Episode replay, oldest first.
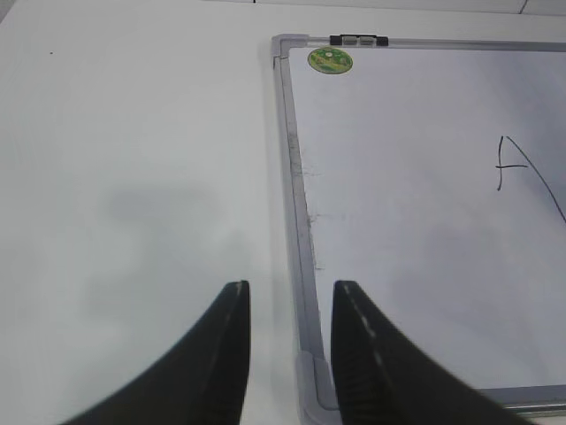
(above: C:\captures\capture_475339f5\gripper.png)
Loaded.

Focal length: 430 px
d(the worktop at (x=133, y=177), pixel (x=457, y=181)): 31 centimeters
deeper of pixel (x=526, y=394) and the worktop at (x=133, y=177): the worktop at (x=133, y=177)
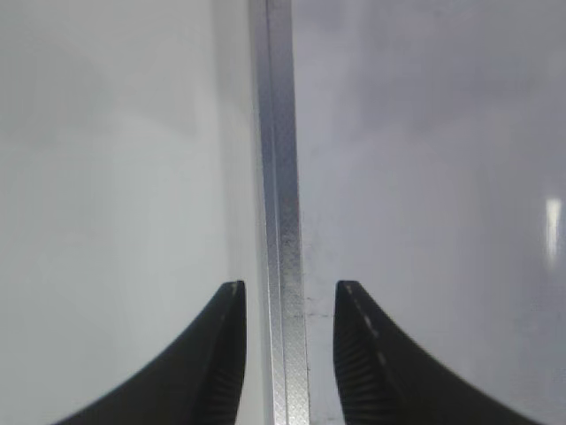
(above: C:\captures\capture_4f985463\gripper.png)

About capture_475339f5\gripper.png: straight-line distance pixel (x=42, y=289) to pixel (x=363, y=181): 29 centimeters
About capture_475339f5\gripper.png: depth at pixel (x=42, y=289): 33 centimeters
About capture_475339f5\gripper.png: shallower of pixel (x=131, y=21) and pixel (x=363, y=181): pixel (x=363, y=181)
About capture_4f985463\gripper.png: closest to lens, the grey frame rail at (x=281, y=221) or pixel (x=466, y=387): pixel (x=466, y=387)
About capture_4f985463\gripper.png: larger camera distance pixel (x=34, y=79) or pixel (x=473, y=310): pixel (x=473, y=310)
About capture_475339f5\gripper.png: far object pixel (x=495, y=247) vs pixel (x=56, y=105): pixel (x=56, y=105)
